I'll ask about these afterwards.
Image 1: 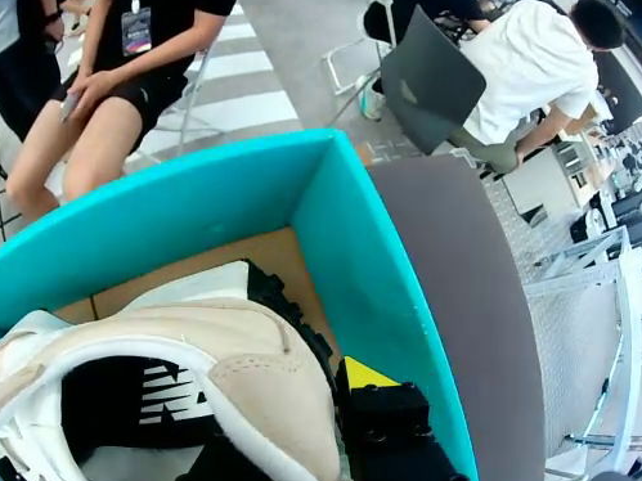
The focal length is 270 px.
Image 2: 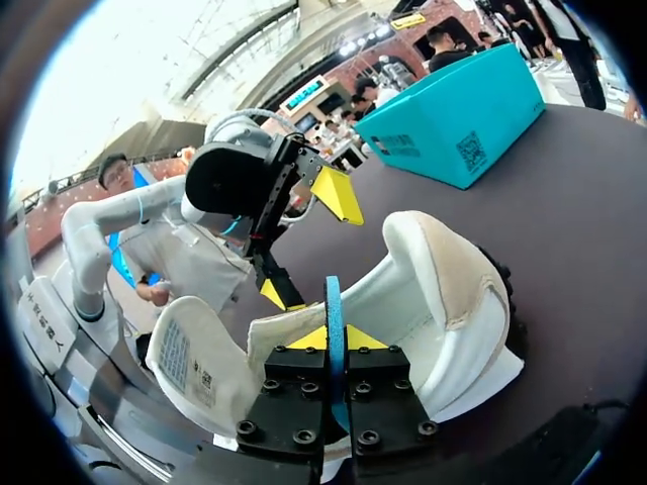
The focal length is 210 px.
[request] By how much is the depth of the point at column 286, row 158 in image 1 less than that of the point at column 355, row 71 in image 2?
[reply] 472.5 cm
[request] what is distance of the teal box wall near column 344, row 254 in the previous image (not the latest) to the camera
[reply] 17.1 cm
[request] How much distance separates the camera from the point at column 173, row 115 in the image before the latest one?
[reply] 108.8 cm
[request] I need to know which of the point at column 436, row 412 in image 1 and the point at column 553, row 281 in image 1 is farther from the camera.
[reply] the point at column 553, row 281 in image 1
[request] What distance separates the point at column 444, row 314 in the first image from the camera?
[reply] 28.9 cm
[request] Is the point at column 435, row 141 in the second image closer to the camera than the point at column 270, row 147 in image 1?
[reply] nope
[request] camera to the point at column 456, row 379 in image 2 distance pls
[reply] 6.6 cm
